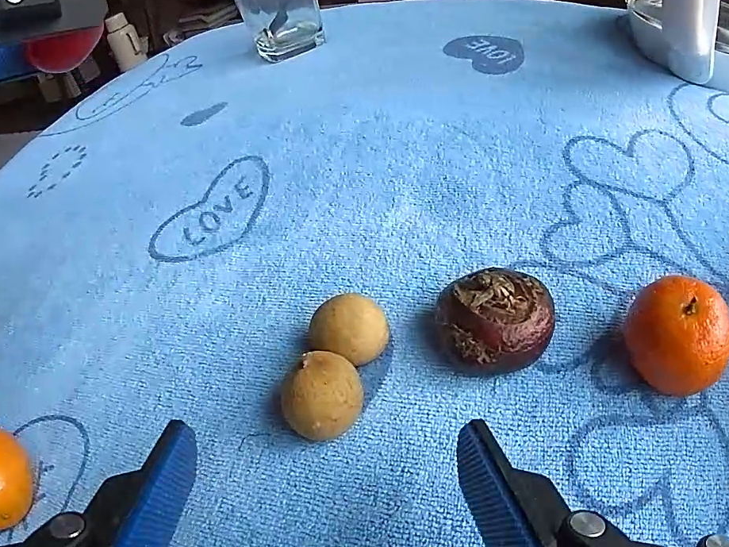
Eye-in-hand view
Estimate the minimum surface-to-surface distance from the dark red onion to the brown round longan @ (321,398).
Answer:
2.8 cm
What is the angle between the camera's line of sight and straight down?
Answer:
44 degrees
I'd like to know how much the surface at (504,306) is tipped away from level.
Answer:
11 degrees
